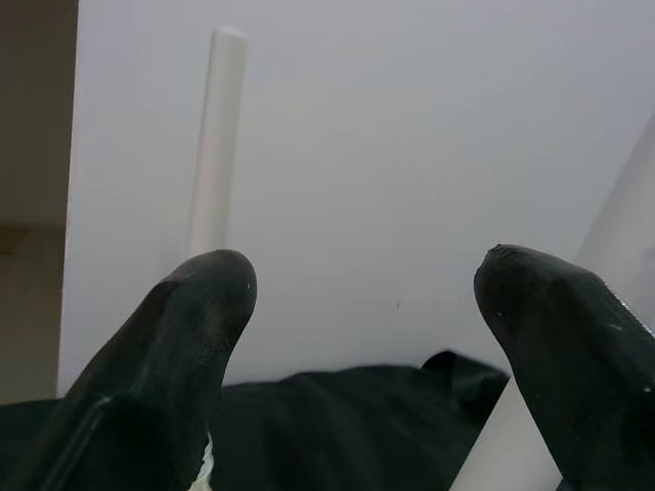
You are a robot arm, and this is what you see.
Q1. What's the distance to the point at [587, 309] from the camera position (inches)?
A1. 2.7 inches

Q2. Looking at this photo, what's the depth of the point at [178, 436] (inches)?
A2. 2.5 inches

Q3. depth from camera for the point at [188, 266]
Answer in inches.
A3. 3.3 inches

